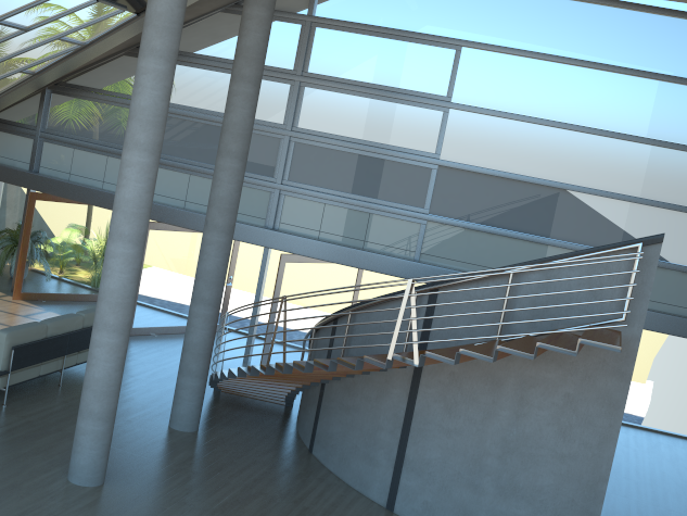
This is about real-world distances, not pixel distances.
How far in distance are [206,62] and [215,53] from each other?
0.67 feet

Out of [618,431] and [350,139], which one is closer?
[618,431]

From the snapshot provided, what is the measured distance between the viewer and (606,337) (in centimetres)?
880

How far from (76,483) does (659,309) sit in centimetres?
916

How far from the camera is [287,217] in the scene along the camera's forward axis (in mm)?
15701

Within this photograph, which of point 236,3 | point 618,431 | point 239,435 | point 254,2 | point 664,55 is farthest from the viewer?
point 236,3

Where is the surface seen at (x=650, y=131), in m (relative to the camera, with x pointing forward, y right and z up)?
(14.57, 4.62, 1.90)

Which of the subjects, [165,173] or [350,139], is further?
[165,173]

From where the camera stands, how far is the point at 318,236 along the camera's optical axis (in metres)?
15.6

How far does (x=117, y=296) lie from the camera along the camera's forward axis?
9.57 meters

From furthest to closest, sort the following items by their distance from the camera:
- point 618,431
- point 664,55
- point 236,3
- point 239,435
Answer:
point 236,3 > point 664,55 > point 239,435 > point 618,431

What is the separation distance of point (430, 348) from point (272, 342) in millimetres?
1714

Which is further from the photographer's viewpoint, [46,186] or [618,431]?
[46,186]

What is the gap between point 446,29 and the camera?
585 inches

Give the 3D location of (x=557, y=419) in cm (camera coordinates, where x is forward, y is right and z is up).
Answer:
(978, 214, -162)

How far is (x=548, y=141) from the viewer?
48.4 ft

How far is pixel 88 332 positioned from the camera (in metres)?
13.2

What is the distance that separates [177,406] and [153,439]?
2.00 ft

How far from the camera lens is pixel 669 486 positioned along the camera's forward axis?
13851 mm

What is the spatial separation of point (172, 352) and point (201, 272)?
13.9 feet

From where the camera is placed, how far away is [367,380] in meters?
11.2

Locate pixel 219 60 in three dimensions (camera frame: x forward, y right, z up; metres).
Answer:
(15.88, -2.06, 3.29)

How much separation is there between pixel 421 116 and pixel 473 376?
19.6ft
